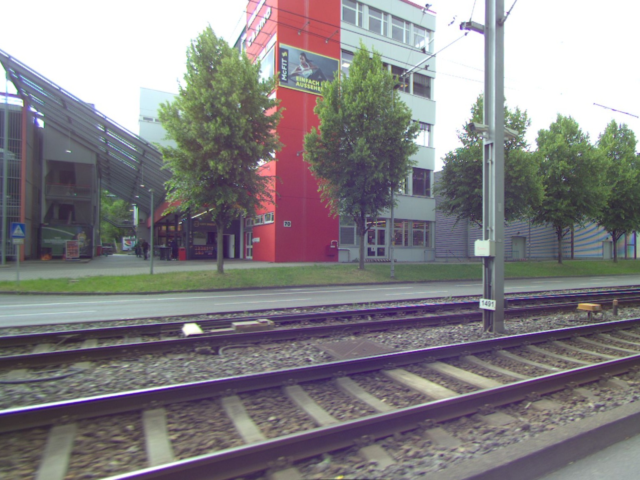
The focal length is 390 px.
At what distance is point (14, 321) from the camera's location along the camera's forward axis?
7992 mm

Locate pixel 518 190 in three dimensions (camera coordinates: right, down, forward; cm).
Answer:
(1393, -333, 2672)

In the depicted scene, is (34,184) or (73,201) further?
(73,201)

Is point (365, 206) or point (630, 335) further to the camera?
point (365, 206)

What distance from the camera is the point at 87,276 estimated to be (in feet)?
58.8

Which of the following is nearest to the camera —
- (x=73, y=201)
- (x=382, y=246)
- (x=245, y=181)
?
(x=245, y=181)

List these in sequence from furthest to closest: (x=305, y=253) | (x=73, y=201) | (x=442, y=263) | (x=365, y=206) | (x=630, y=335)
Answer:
1. (x=73, y=201)
2. (x=305, y=253)
3. (x=442, y=263)
4. (x=365, y=206)
5. (x=630, y=335)

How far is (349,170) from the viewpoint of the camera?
2326 cm

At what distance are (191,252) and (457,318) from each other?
100 ft

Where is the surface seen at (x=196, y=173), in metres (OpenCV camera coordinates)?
(-5.52, -2.87, 18.21)

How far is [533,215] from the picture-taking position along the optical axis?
33.9 m

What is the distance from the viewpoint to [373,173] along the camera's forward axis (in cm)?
2123

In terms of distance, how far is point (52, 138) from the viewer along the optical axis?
36.4m

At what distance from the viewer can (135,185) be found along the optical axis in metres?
45.9

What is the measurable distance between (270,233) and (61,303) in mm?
18021

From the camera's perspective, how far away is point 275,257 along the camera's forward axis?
28.8 meters

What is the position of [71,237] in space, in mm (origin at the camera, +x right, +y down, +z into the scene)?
(-22137, -264, 36893)

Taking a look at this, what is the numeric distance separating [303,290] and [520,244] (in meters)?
34.4

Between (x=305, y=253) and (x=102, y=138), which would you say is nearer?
(x=305, y=253)

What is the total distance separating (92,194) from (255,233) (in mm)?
21592

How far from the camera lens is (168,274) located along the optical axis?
19400mm

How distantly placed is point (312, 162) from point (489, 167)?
17.9m

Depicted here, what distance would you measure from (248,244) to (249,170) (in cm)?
1569
